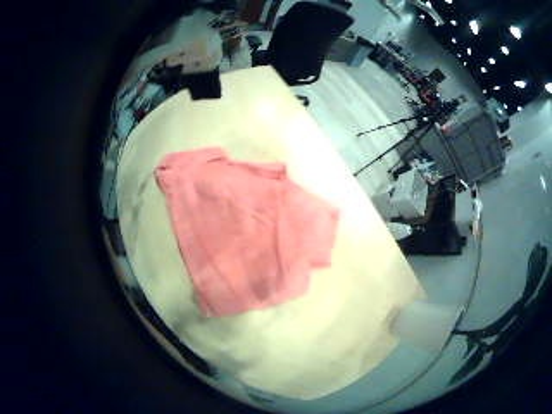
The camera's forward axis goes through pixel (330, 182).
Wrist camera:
d(pixel [223, 149], pixel [233, 92]) = 215 millimeters
pixel [344, 261]–pixel [406, 159] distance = 1712 millimeters
distance between pixel [301, 166] and pixel [397, 273] = 443 millimeters
distance camera to pixel [406, 159] = 1591 millimeters
range to pixel [233, 92] = 284 millimeters
range to pixel [397, 273] = 336 millimeters
distance from camera to pixel [254, 195] = 198 millimeters
